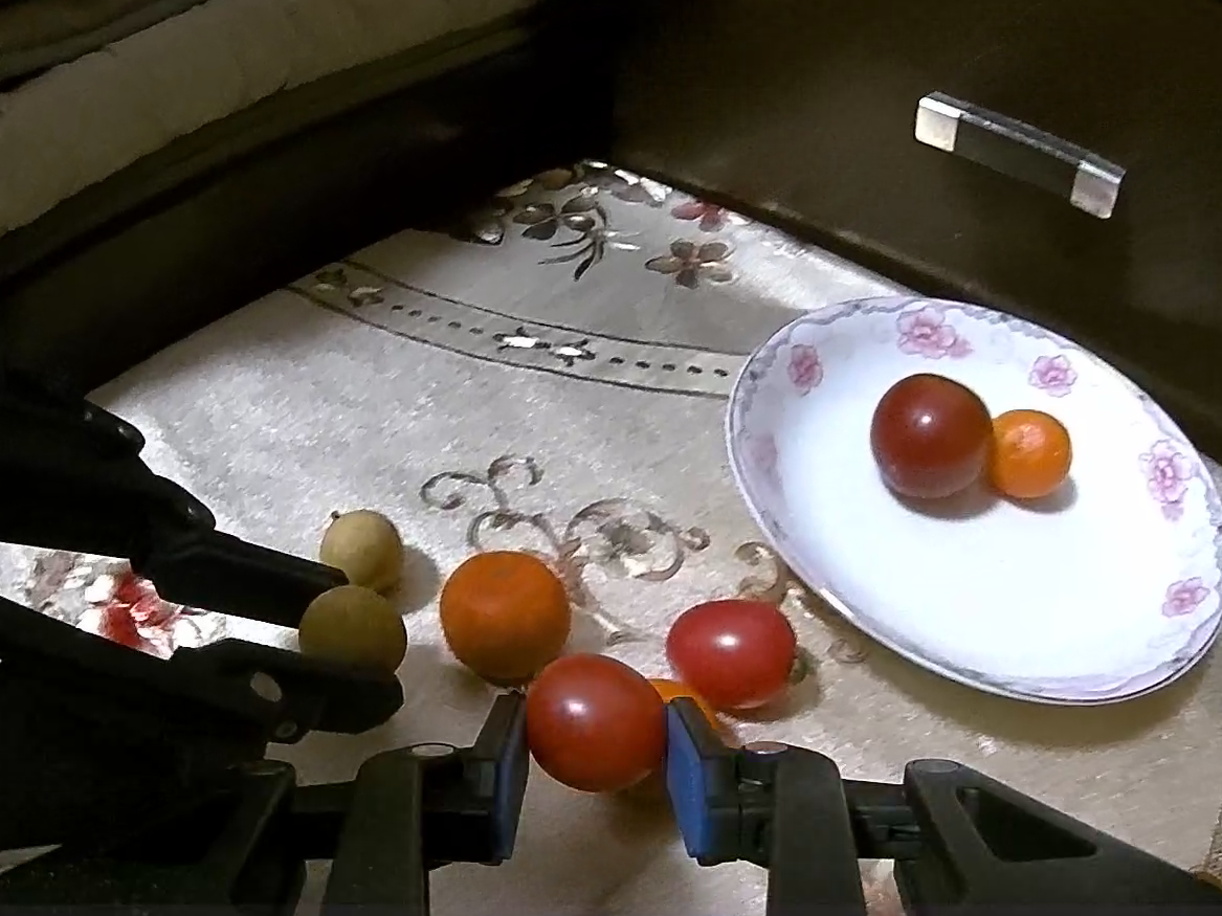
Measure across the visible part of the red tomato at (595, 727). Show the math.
Real size ≈ 2.4 cm
Opposite edges: (595, 655), (595, 791)
Size in pixels = 791 - 655 = 136 px
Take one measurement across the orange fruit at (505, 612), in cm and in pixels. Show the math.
Real size ≈ 3.3 cm
Opposite edges: (455, 654), (553, 573)
Size in pixels = sqrt((553 - 455)^2 + (654 - 573)^2) = 127 px
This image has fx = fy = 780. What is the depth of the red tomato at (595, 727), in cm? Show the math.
Distance = focal length * real size / size in pixels = 780 * 2.4 / 136 = 13.8 cm
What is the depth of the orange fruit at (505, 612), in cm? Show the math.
Distance = focal length * real size / size in pixels = 780 * 3.3 / 127 = 20.3 cm
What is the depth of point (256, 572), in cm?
16.1
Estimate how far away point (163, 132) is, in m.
0.263
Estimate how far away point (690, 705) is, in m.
0.127
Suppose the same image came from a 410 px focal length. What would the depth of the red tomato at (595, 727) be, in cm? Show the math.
Distance = focal length * real size / size in pixels = 410 * 2.4 / 136 = 7.2 cm
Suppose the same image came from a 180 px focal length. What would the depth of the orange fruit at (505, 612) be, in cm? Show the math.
Distance = focal length * real size / size in pixels = 180 * 3.3 / 127 = 4.7 cm
